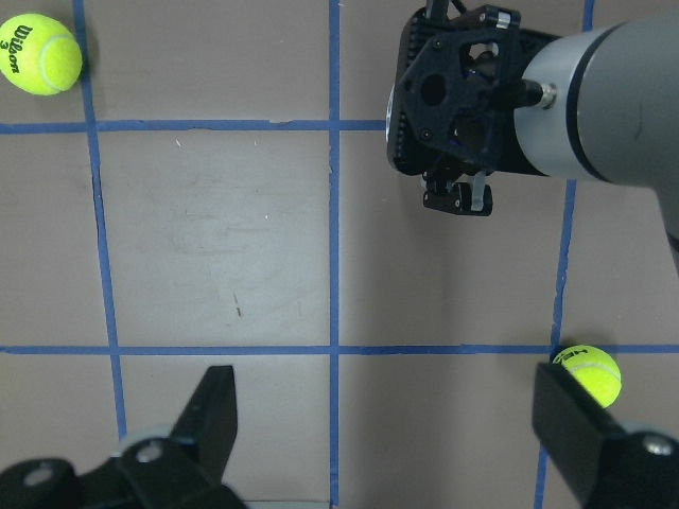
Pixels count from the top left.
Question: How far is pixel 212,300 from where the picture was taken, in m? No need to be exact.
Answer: 0.53 m.

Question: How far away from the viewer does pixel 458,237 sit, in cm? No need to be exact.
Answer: Roughly 51 cm.

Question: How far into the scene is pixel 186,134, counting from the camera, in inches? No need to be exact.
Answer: 19 in, roughly.

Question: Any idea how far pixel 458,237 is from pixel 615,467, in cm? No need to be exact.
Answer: Roughly 43 cm in a straight line.

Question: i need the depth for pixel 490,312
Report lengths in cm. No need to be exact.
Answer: Its depth is about 53 cm.

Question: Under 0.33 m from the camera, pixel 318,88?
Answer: no

